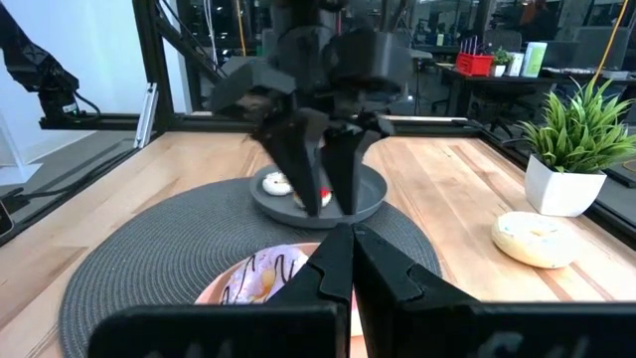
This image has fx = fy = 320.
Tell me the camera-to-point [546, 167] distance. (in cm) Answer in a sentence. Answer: It's roughly 42.2 cm from the lens.
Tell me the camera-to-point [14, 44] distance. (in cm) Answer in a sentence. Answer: It's roughly 63.1 cm from the lens.
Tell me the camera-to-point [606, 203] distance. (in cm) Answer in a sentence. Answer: It's roughly 44.7 cm from the lens.
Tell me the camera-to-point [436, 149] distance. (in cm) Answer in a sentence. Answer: It's roughly 67.7 cm from the lens.
